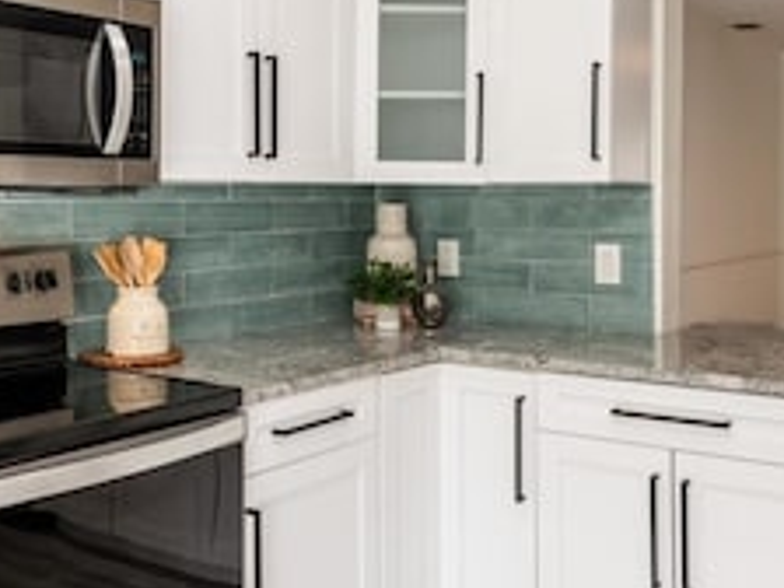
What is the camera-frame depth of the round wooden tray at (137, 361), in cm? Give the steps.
Edges: (81, 360), (183, 358)
Real span parallel to the image plane ≈ 24.4 cm
Span in the image = √((183 - 81)² + (360 - 358)²) = 102 px
Focal length ≈ 1080 px
Depth = focal length · real span / span in the image = 1080 · 24.4 / 102 = 258.4 cm
